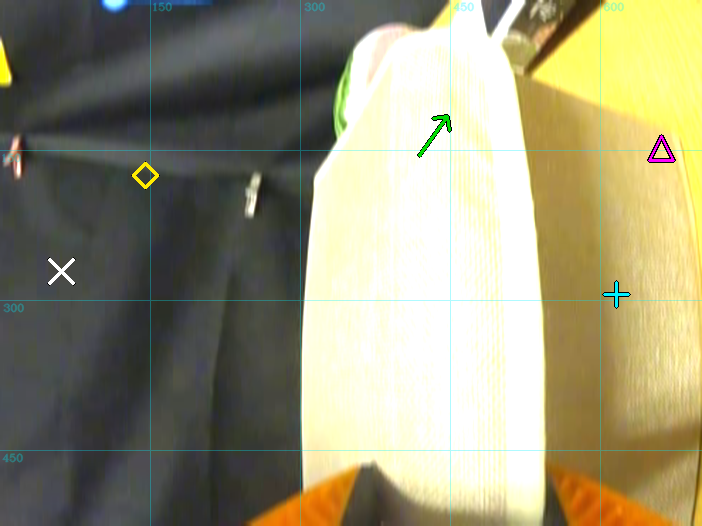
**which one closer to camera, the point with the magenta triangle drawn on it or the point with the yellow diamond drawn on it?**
The point with the magenta triangle drawn on it

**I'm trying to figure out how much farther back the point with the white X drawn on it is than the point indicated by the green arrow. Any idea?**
930 millimetres

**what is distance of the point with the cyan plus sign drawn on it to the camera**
175 millimetres

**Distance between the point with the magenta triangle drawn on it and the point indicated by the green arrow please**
159 millimetres

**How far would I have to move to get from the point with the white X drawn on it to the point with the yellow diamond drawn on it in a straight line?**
378 millimetres

